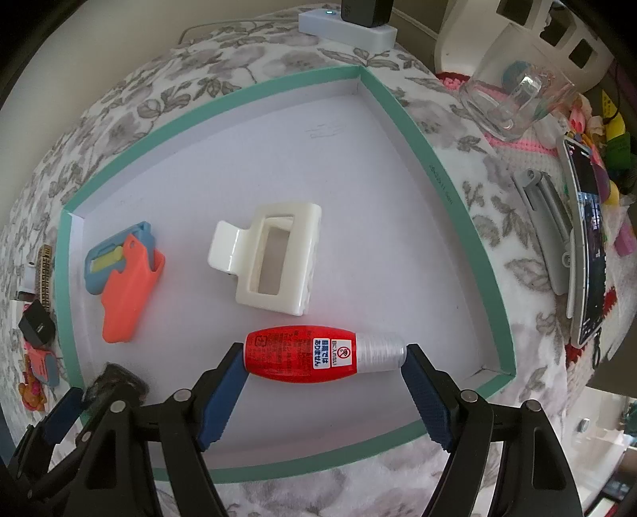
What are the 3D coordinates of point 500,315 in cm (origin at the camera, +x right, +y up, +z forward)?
(9.6, -1.9, 10.6)

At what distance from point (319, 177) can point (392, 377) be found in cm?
13.0

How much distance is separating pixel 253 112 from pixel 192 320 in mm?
159

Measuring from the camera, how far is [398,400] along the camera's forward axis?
12.5 centimetres

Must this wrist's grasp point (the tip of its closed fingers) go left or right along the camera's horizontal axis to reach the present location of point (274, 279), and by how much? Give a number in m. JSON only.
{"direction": "left", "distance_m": 0.023}

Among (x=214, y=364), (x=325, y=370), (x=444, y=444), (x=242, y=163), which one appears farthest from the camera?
(x=242, y=163)

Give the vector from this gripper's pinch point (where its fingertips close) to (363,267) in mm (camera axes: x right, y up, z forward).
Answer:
(22, 44, 8)

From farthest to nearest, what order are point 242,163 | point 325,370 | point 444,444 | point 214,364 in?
point 242,163 > point 214,364 > point 325,370 > point 444,444

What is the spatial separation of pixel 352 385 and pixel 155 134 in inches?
8.80

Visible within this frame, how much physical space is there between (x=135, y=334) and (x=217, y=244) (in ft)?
0.342

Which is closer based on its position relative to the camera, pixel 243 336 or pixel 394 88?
pixel 243 336

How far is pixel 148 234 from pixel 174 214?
0.025 metres

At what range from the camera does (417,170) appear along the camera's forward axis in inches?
5.46

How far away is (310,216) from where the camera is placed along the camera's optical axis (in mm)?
108

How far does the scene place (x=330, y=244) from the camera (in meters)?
0.140

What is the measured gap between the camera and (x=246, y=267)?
113 millimetres

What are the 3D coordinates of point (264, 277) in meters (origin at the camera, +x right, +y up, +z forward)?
(-0.027, 0.001, 0.112)

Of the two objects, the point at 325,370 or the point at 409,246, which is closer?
the point at 325,370

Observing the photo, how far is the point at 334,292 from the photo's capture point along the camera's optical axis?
0.444 feet

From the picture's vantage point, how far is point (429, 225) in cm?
14.0

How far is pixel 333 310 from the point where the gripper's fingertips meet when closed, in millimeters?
21

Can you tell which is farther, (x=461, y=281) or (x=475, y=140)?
(x=475, y=140)

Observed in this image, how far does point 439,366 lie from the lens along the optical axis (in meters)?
0.127

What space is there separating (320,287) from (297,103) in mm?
148

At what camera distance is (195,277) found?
0.454ft

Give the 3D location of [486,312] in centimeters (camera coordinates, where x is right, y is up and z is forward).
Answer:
(9.4, -1.9, 11.7)

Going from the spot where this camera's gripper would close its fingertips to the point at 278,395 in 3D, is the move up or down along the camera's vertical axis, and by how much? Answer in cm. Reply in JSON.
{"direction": "down", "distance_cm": 3.0}
